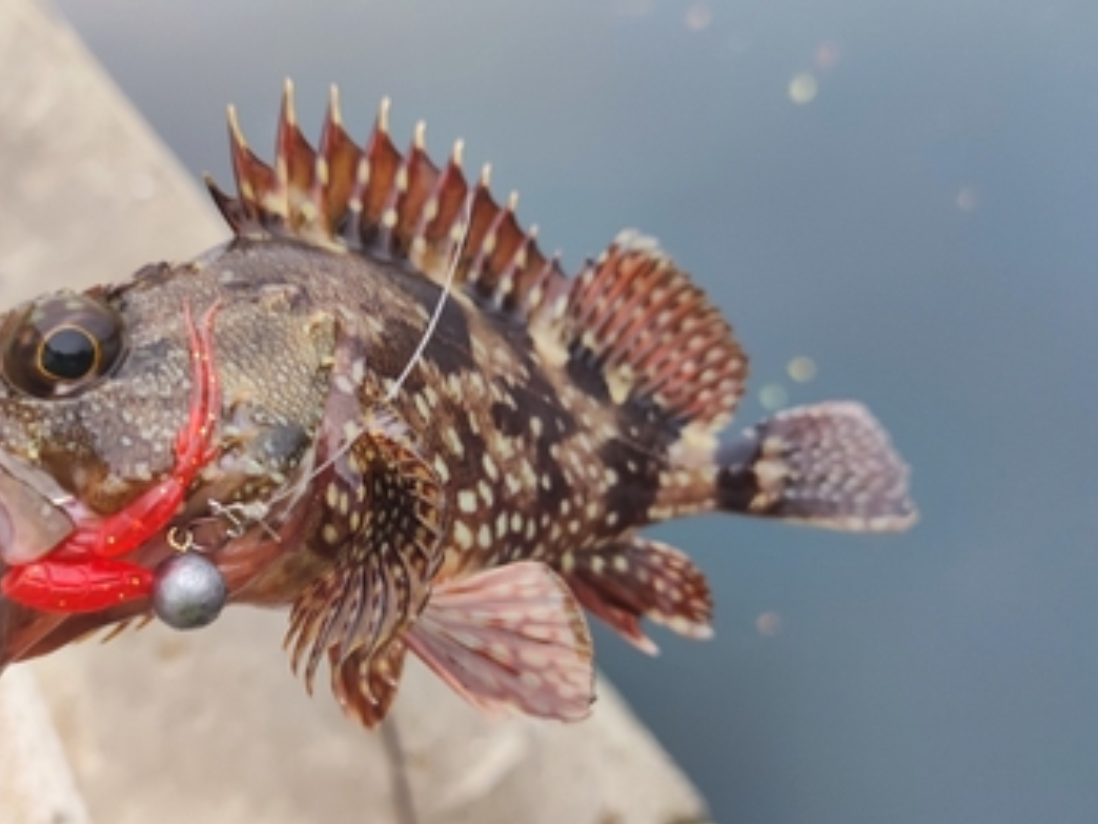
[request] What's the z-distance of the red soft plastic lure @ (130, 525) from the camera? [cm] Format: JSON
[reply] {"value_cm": 17.0}
